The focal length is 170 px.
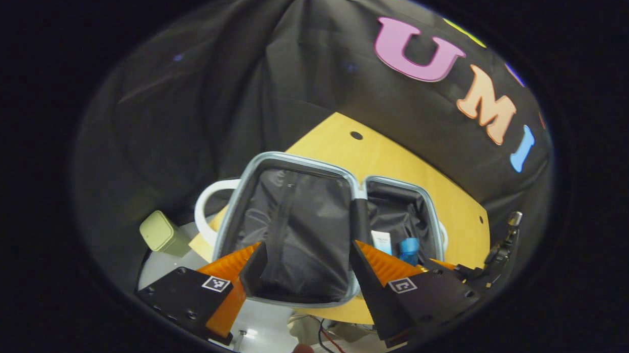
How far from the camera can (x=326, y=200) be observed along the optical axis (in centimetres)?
31.1

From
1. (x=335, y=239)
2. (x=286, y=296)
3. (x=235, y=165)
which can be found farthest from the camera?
(x=235, y=165)

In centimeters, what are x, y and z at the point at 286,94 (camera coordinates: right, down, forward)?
(-13.4, -45.1, 68.9)

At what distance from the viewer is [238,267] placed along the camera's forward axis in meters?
0.087

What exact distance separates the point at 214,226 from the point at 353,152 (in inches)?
18.64

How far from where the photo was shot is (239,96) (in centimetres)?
56.7

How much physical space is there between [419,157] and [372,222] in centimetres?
52.1

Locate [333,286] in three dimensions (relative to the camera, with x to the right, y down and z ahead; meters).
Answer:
(0.031, 0.194, 0.197)

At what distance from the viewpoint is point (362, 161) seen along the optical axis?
513mm

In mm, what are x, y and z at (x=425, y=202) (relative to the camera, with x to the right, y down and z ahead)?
(309, 81, 369)

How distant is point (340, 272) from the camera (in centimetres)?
21.3

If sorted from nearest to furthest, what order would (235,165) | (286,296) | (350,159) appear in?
(286,296), (350,159), (235,165)

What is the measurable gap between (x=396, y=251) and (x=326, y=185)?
0.812ft

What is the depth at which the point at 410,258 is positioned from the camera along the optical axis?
273mm

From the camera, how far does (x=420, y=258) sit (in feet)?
0.918

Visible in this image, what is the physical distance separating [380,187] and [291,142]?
2.141 ft

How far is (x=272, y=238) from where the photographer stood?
0.757 feet

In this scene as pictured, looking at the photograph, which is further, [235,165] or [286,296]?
[235,165]

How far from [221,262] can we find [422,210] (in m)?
0.465

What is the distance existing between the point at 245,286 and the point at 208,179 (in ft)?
2.604

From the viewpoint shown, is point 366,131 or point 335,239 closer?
point 335,239

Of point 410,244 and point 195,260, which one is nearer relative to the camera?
point 410,244

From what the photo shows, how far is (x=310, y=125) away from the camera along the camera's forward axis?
0.800 metres
